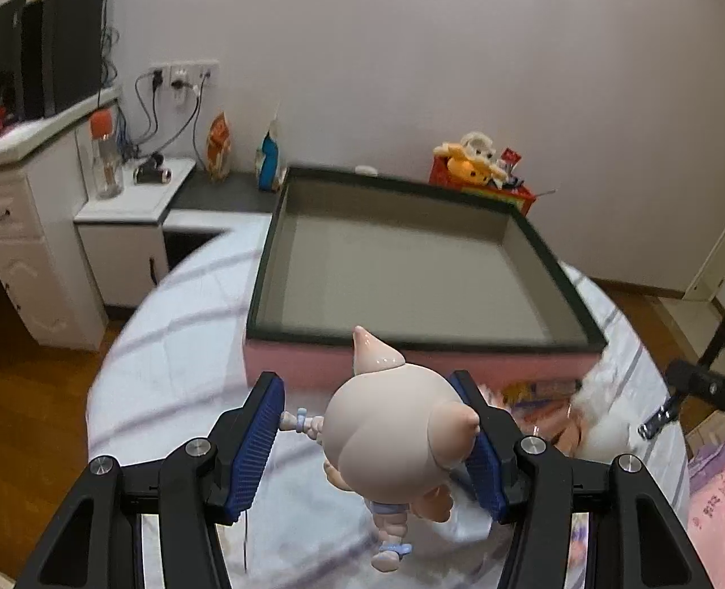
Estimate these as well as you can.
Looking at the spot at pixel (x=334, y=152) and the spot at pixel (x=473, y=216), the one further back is the spot at pixel (x=334, y=152).
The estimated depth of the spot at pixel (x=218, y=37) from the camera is 0.80 metres.
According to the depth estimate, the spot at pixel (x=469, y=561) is 0.16 metres from the camera.
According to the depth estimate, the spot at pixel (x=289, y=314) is 0.28 metres from the camera.
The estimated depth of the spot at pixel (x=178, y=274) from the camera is 0.29 metres.
